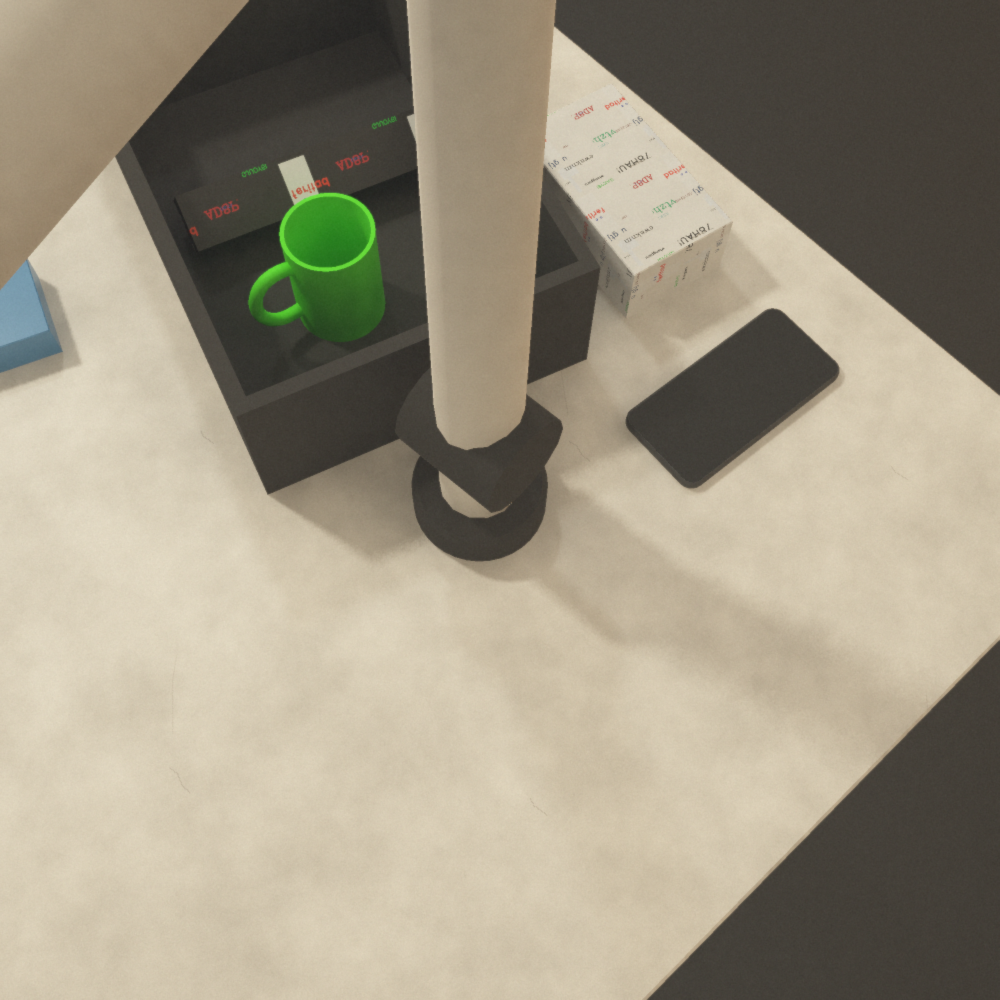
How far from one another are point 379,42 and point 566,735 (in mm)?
619

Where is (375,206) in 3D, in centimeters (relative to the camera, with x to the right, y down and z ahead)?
(-10.0, -23.6, 97.0)

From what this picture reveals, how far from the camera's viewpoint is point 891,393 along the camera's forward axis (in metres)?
0.91

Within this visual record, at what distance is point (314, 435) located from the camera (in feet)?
2.71

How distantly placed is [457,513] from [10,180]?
55.5cm

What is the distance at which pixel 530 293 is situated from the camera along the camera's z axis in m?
0.61

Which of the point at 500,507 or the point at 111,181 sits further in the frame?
the point at 111,181

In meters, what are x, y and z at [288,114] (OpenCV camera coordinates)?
(-0.177, -0.322, 1.007)

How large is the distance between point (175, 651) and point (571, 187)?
446 mm

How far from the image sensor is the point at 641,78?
2238 millimetres

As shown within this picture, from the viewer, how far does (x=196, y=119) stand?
1.00m

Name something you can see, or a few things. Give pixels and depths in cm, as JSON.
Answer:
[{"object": "mug", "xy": [331, 291], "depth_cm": 85.6}]

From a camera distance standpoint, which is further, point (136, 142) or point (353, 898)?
point (136, 142)

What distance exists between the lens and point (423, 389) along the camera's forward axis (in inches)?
29.14

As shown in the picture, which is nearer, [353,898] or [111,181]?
[353,898]

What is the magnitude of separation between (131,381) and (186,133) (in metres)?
0.23

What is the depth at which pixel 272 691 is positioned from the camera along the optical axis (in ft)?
2.66

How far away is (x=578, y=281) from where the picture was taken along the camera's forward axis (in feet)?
2.66
